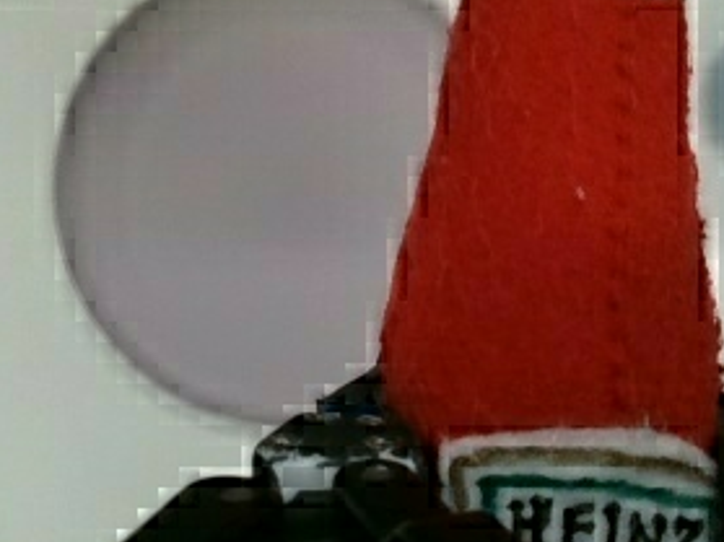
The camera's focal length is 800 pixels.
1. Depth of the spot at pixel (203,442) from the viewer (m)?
0.427
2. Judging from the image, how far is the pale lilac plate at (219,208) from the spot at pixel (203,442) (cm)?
12.4
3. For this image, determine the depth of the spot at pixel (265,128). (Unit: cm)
41.4
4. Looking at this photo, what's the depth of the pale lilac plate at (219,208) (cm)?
41.4
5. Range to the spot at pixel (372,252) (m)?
0.422
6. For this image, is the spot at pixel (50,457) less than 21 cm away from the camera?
no
